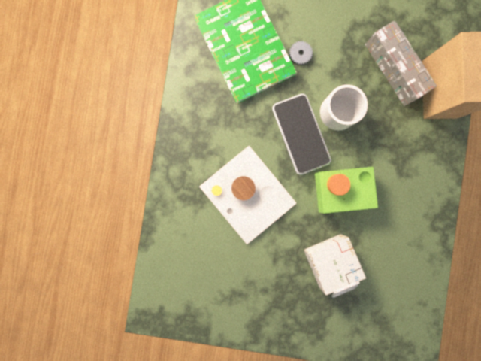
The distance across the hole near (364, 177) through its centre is 2.3cm.
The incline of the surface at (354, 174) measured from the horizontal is 0°.
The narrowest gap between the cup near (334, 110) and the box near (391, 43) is 8.4cm.
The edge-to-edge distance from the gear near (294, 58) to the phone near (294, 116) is 6.0cm.
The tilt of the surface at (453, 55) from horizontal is 90°.
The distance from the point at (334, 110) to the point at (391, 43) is 16.2cm.
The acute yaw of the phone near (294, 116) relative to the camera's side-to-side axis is 69°.
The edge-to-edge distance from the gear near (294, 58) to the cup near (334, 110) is 8.2cm.
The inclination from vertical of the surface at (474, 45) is 90°.
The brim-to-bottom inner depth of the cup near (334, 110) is 6.8cm.
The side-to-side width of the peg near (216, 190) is 2.1cm.
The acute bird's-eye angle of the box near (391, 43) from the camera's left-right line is 58°.
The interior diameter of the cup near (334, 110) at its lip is 6.6cm.
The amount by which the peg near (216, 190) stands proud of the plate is 0.8cm.
